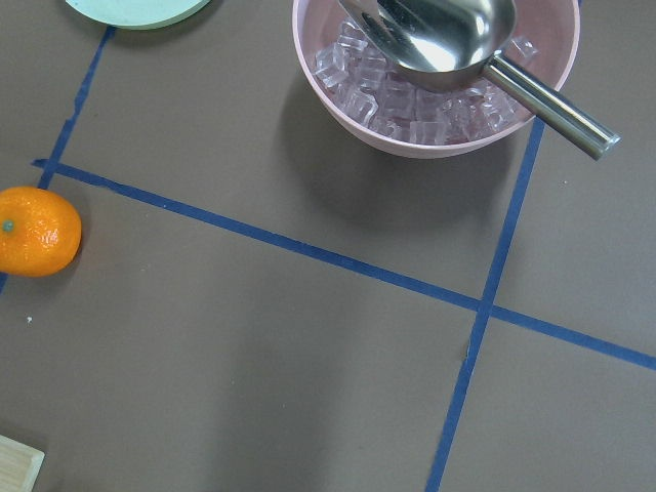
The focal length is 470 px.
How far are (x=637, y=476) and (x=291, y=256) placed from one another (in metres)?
0.323

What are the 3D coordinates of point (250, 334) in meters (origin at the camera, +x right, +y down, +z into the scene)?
(-0.066, 0.075, 0.396)

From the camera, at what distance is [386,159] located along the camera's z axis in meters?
0.413

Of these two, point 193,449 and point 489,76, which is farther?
point 193,449

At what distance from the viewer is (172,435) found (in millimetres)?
386

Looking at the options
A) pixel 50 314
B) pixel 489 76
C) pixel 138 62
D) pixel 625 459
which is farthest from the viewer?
pixel 138 62

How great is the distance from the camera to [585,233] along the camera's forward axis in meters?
0.396

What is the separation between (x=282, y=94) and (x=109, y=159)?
166 mm

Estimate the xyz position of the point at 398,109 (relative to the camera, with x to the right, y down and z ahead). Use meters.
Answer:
(0.054, -0.105, 0.369)

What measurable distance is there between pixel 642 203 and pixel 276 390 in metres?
0.344

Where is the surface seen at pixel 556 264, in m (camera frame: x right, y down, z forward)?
(0.188, 0.017, 0.393)

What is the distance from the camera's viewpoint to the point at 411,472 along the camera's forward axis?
14.73 inches

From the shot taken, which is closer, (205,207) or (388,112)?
(388,112)

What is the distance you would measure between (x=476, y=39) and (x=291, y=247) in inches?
8.32

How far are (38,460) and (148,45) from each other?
372 millimetres

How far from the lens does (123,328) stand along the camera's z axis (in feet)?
1.316

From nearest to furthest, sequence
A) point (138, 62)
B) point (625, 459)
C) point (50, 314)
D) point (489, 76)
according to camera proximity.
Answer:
point (489, 76), point (625, 459), point (50, 314), point (138, 62)

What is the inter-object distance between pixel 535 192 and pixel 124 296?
0.362 m

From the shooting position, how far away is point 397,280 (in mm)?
397

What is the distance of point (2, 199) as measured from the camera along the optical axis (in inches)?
14.58

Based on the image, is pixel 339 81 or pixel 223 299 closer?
pixel 339 81

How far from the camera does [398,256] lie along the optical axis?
40.0 cm

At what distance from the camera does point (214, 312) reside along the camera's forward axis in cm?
40.0
